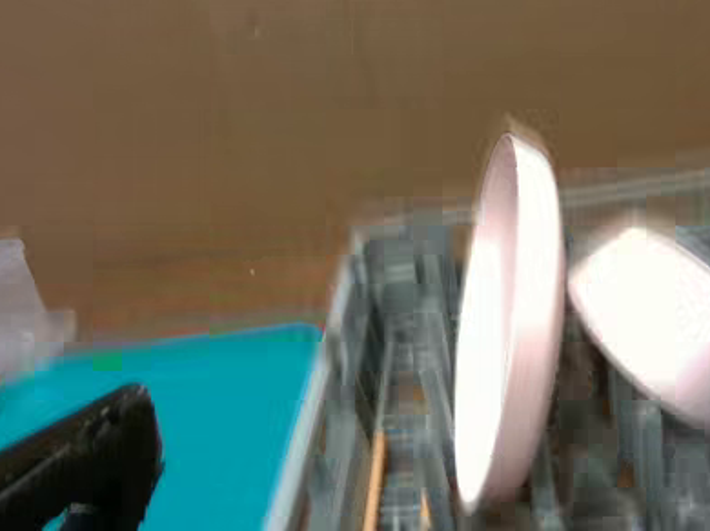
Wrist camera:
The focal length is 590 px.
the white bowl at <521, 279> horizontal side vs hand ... right
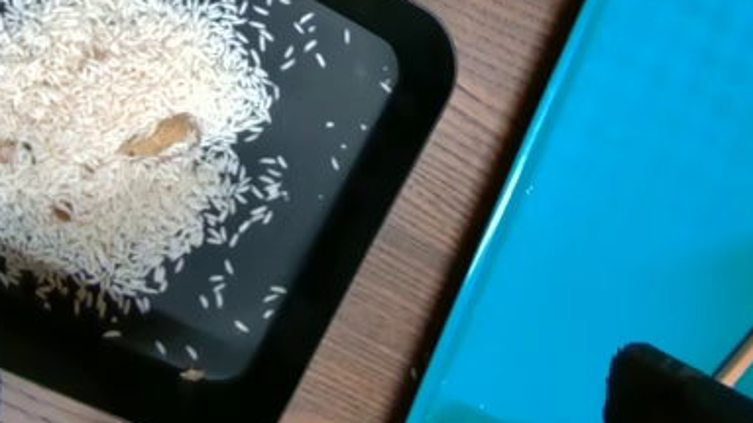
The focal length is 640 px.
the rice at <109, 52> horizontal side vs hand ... left
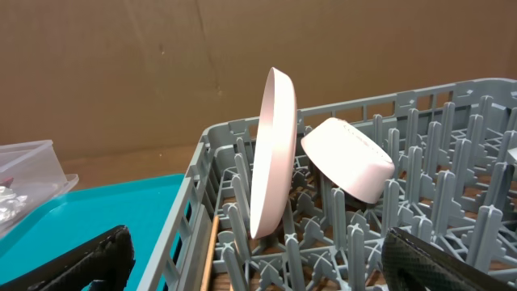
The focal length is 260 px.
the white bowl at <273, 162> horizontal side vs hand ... right
